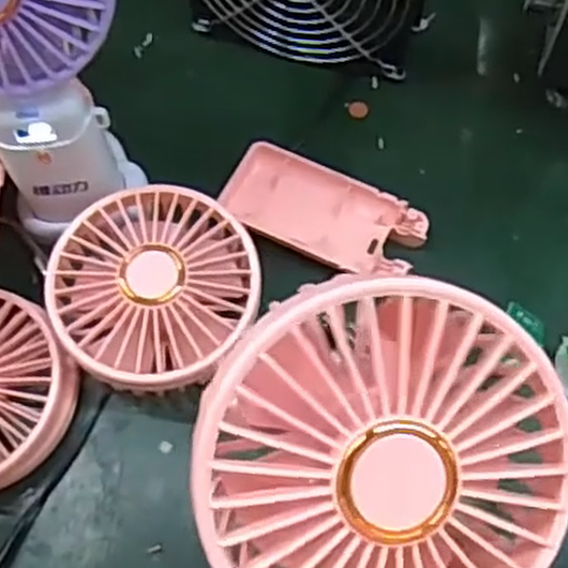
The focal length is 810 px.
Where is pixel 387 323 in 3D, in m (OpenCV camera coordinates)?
(0.027, 0.010, 0.210)

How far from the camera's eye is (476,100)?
420mm

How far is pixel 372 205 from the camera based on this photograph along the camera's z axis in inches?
15.40

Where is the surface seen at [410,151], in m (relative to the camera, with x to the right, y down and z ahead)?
(0.065, -0.068, 0.412)

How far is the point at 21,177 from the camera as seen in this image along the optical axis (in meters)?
0.35

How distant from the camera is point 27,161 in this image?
0.34 metres

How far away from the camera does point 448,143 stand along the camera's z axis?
412 millimetres

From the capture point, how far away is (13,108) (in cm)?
31.6

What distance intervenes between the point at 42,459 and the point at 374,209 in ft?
0.62

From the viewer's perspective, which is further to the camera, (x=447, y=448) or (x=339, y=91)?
(x=339, y=91)

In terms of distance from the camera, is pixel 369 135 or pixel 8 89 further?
pixel 369 135

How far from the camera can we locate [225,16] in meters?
0.41

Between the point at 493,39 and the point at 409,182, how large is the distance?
10.0 cm

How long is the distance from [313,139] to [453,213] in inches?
3.20

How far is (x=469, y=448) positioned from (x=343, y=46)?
0.888ft

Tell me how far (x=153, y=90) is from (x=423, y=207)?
17.7 cm

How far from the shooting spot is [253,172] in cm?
40.0

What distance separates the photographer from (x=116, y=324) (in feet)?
1.09

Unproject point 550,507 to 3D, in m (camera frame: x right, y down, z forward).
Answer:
(0.063, 0.052, 0.194)

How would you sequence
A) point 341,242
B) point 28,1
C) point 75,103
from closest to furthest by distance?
point 28,1 → point 75,103 → point 341,242

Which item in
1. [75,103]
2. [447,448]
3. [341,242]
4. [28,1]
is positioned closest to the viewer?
[447,448]

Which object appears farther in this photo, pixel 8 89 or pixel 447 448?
pixel 8 89
